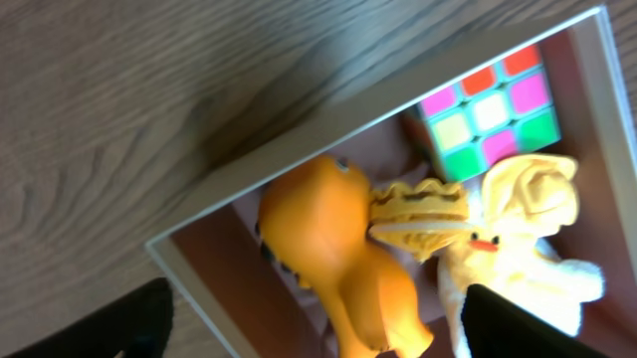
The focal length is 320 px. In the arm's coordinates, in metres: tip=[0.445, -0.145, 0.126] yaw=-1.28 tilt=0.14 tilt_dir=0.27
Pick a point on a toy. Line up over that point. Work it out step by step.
Toy: at (315, 203)
Spot straight below the gripper: (317, 202)
Gap right in the picture ≈ -0.001 m
Gap up in the picture ≈ -0.001 m
Picture right, in the arm's axes = (cos(yaw), sin(yaw)) = (cos(-1.28), sin(-1.28)) = (0.287, -0.958)
Picture up, in the arm's axes = (-sin(yaw), cos(yaw)) = (0.958, 0.287)
Move = gap right × picture right + gap up × picture up = -0.001 × (0.287, -0.958) + (-0.001) × (0.958, 0.287) = (-0.001, 0.001) m
Goal = tip + move = (0.445, -0.145) + (-0.001, 0.001) = (0.444, -0.144) m
Length of the move = √((-0.001)² + 0.001²) = 0.001 m
Lined up to begin with (within 0.02 m)? 0.001 < 0.02, so yes
